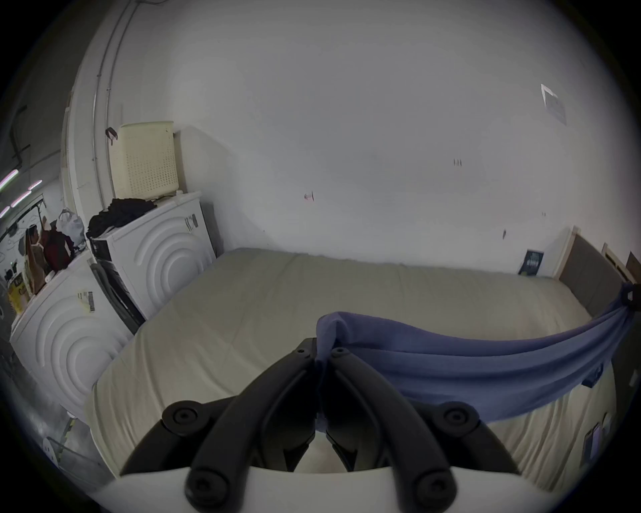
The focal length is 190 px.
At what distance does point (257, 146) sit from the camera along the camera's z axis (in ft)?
2.63

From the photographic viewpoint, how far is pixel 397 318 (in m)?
0.52

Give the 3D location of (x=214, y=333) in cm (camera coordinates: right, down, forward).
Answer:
(-32.4, 23.2, 49.1)

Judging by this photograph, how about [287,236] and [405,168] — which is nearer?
[405,168]

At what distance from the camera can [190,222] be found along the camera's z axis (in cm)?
84.8

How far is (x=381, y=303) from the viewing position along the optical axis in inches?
22.90

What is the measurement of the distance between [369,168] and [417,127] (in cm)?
27.4

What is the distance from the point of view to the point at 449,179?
25.12 inches

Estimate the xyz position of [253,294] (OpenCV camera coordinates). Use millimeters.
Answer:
(-242, 135, 651)

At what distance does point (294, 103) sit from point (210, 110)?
0.53 m

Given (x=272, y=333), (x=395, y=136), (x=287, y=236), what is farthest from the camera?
(x=287, y=236)

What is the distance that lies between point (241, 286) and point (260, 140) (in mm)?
686

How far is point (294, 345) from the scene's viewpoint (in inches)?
18.19

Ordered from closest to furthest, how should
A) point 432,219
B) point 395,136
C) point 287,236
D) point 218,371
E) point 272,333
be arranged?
point 218,371 → point 272,333 → point 395,136 → point 432,219 → point 287,236

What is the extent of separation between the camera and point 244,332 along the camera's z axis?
0.50 metres

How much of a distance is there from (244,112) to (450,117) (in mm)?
940

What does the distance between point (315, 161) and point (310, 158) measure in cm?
2.6

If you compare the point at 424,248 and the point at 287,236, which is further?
the point at 287,236

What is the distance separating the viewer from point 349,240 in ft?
3.00

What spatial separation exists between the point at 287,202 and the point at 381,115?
597 millimetres

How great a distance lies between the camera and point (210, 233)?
118.0 centimetres

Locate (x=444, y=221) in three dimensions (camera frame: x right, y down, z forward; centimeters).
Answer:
(55.6, -16.0, 72.8)
